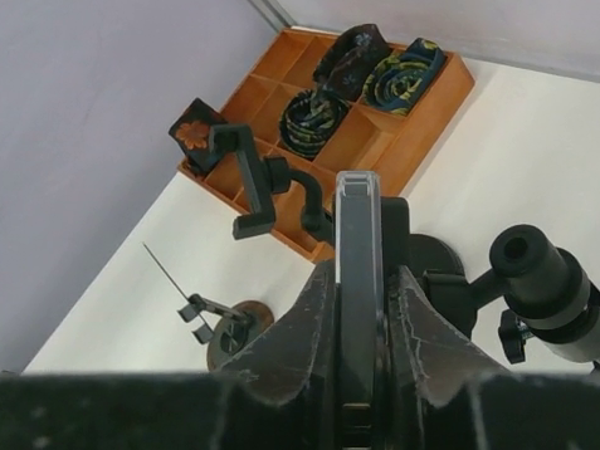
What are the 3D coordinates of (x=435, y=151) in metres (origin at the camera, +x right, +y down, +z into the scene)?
(0.143, -0.077, 0.557)

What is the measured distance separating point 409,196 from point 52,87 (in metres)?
0.554

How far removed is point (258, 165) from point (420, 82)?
25.6 cm

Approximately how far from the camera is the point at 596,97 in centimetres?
46.1

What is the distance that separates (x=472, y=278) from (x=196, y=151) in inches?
15.49

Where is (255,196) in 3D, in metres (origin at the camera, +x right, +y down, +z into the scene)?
(-0.026, -0.018, 0.348)

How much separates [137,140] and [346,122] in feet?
1.404

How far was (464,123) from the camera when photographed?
55.1 centimetres

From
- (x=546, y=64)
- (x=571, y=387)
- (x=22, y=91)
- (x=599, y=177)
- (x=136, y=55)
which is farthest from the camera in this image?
(x=136, y=55)

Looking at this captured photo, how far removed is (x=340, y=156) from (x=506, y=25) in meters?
0.224

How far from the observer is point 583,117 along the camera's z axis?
0.461 meters

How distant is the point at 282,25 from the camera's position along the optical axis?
932 millimetres

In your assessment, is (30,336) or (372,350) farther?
(30,336)

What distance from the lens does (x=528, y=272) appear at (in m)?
0.240

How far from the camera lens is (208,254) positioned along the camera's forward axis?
72.9 centimetres

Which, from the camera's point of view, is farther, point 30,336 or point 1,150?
point 30,336

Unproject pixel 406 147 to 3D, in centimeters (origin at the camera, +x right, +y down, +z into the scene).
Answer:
(11.1, -8.0, 54.8)

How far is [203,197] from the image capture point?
2.636 feet

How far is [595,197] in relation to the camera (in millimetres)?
418

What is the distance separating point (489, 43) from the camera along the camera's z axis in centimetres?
56.7

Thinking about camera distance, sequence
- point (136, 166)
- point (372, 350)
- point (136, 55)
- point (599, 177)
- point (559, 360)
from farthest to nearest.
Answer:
point (136, 166) > point (136, 55) > point (599, 177) > point (559, 360) > point (372, 350)

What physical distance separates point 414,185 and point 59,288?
0.638 metres
